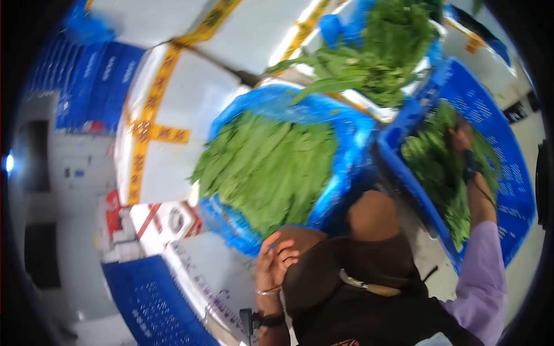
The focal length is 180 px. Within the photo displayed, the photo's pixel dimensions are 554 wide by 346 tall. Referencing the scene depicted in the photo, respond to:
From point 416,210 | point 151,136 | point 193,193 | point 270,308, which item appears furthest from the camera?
point 193,193

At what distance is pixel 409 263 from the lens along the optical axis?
330 millimetres

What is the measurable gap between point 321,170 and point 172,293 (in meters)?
0.756

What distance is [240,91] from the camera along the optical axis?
0.627 meters

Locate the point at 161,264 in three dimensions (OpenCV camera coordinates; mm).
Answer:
(-520, 353, 593)

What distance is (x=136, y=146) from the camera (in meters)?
0.429

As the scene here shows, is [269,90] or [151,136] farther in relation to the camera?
[269,90]

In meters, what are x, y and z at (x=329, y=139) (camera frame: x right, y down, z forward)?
(0.155, -0.138, 0.531)

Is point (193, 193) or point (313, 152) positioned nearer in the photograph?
point (313, 152)

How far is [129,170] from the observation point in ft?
1.470

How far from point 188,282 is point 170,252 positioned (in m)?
0.150

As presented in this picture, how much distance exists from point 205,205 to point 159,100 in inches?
19.80

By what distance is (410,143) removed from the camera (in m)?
0.480

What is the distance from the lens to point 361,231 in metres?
0.343

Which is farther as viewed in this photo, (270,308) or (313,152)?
(313,152)

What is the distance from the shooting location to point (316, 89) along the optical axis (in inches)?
19.47

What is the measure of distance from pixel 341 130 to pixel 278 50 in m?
0.400

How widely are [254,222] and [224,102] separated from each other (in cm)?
48.9

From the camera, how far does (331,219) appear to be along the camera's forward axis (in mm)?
579

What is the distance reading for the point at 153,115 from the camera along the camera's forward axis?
16.58 inches

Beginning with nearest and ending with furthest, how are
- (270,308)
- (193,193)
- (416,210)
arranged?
(270,308), (416,210), (193,193)

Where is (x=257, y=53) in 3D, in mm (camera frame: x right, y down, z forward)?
(-80, -478, 519)

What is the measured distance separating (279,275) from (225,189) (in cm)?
38.4
